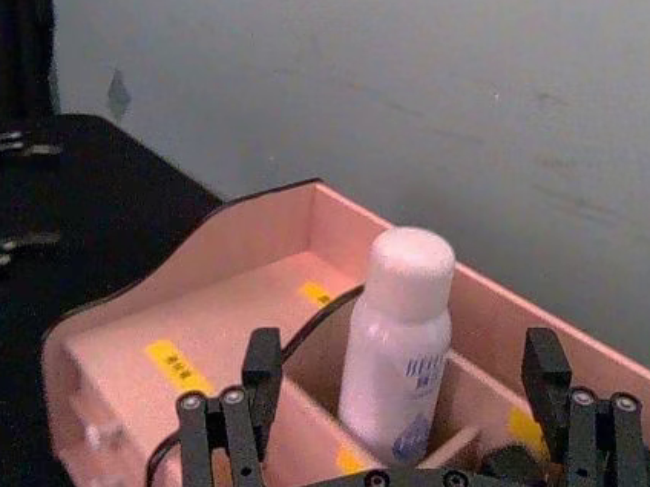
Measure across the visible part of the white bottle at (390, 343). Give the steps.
Physical size ≈ 4.3 cm
Edges: (349, 337), (449, 352)
Size in pixels = √((449 − 349)² + (352 − 337)²) = 101 px
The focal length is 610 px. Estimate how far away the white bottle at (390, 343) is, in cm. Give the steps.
Depth = focal length × physical size ÷ size in pixels = 610 × 4.3 ÷ 101 = 26.0 cm
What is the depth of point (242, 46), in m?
0.621
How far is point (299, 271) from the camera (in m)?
0.422
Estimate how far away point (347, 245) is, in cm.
41.6
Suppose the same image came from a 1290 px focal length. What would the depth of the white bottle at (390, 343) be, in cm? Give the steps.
Depth = focal length × physical size ÷ size in pixels = 1290 × 4.3 ÷ 101 = 54.9 cm
